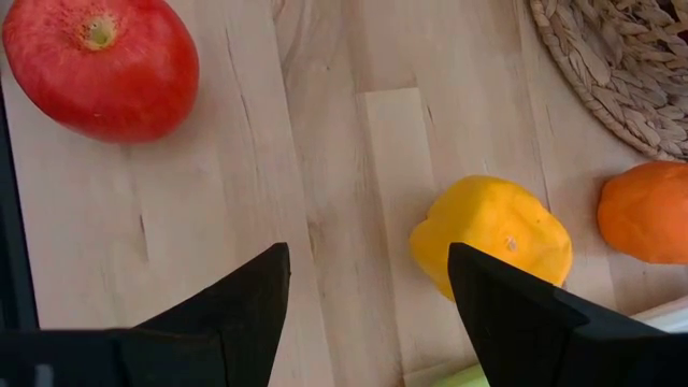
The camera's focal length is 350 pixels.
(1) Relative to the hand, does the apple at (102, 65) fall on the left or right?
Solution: Left, as far as I can tell.
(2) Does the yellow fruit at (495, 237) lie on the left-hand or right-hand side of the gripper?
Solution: Right, I think.
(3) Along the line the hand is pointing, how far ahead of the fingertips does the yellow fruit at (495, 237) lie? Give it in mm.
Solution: 56 millimetres.
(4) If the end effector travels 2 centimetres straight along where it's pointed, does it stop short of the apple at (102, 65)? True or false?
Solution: True
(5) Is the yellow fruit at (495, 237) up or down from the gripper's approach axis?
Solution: Go down.
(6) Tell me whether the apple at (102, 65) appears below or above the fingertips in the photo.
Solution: In the photo, the apple at (102, 65) is above the fingertips.
